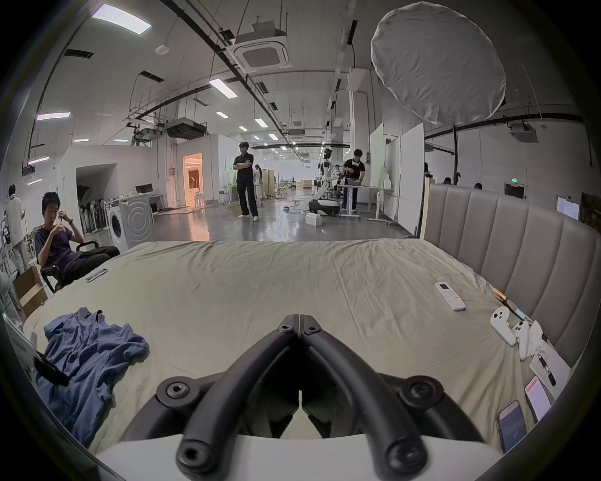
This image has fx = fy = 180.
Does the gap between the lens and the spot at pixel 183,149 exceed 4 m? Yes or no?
yes

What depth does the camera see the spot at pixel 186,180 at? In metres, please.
6.20 m

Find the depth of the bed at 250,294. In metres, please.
0.50 m

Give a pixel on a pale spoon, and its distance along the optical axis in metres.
There isn't a pale spoon in this view.

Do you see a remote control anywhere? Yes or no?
yes

